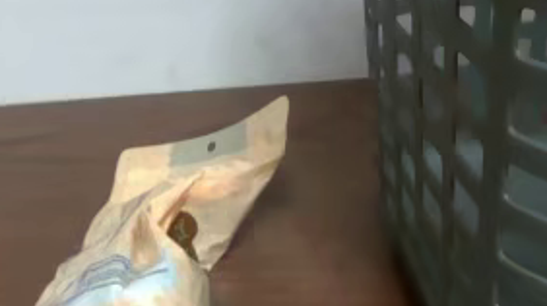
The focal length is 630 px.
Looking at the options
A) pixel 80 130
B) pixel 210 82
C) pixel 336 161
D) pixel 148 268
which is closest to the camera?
pixel 148 268

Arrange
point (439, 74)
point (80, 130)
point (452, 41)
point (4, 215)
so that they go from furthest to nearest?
1. point (80, 130)
2. point (4, 215)
3. point (439, 74)
4. point (452, 41)

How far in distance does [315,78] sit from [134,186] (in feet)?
0.844

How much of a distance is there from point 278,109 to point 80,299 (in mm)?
187

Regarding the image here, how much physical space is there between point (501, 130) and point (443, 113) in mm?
50

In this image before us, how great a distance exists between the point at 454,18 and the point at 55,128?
0.447 meters

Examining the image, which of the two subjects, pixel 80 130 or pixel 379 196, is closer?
pixel 379 196

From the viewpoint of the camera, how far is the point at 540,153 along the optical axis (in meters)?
0.185

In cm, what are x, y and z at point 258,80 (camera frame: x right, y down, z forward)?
(-1.6, -7.2, 63.7)

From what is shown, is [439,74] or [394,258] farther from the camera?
[394,258]

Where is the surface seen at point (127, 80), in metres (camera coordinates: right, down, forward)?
(-0.148, -0.073, 0.625)

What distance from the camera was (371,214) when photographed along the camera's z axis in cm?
43.7

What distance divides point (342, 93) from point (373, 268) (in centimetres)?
26.0

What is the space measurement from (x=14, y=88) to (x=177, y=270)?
399mm

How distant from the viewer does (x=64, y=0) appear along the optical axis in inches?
22.90

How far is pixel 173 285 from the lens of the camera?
0.299m

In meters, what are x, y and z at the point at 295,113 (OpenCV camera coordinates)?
(0.018, -0.035, 0.582)

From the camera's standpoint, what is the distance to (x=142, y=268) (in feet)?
1.006

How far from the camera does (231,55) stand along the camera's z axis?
2.039 feet

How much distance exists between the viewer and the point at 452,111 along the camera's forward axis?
0.232 m

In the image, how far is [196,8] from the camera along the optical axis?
1.958ft

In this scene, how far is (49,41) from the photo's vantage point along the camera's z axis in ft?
1.965

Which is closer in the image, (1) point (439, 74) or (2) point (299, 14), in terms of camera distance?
(1) point (439, 74)
